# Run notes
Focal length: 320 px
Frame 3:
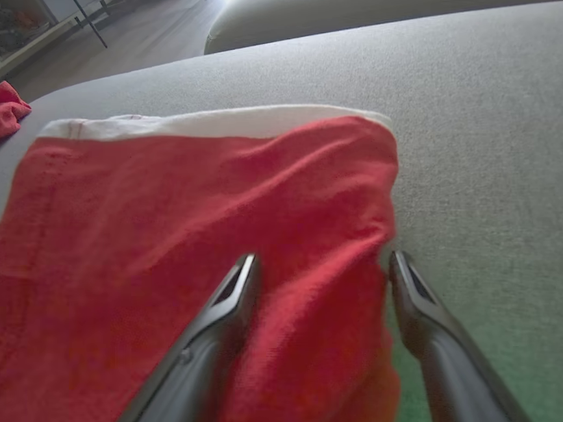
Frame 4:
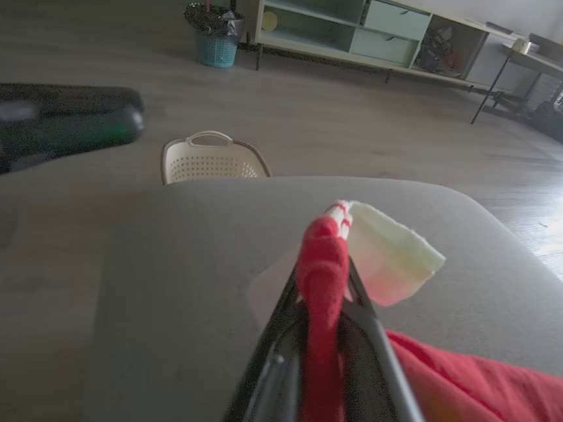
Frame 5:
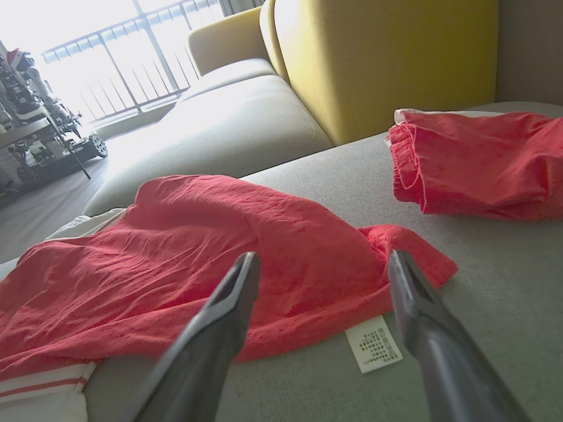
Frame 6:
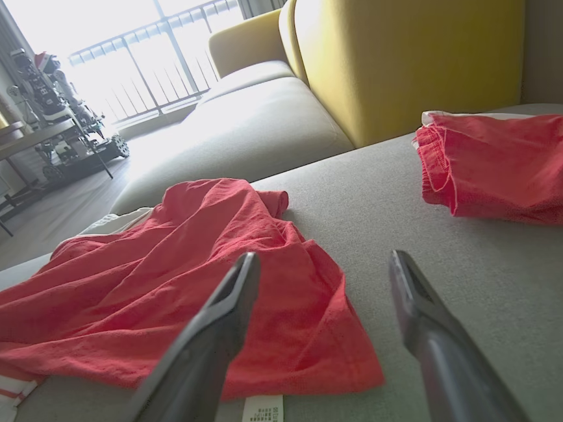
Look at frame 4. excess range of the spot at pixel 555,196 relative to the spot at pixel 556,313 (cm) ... 103.7
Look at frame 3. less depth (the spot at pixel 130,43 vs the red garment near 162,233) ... red garment near 162,233
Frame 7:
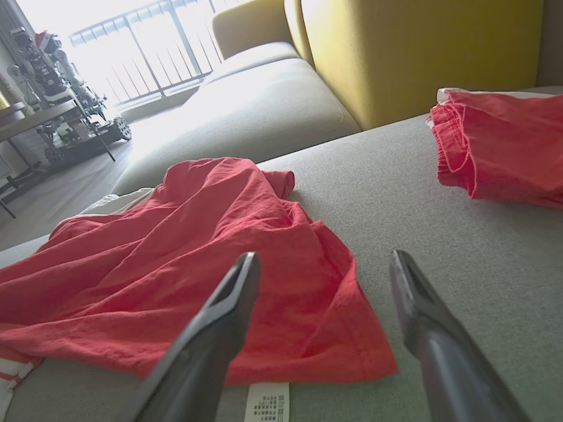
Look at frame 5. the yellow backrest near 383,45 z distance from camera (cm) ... 48.8
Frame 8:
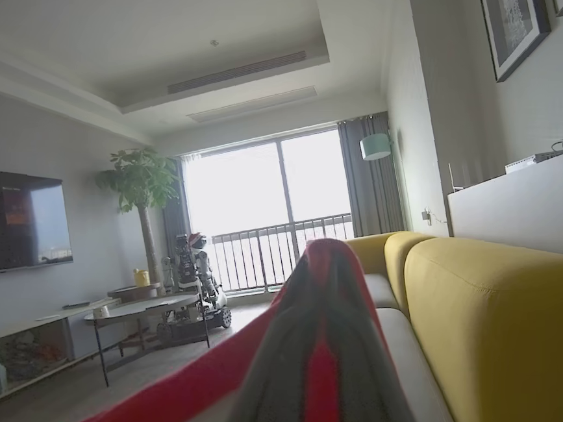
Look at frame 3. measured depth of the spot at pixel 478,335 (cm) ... 10.2
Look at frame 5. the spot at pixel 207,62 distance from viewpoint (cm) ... 240.7
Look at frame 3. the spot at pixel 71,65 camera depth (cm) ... 188.4
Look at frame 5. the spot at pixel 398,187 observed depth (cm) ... 25.4
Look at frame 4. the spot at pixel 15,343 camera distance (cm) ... 56.9
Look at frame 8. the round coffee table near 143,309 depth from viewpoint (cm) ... 237.9
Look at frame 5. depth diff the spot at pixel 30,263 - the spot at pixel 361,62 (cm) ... -14.8
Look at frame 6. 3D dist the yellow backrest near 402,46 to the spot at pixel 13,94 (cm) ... 291.9
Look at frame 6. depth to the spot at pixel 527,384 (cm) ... 14.6
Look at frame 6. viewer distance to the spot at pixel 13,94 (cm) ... 243.1
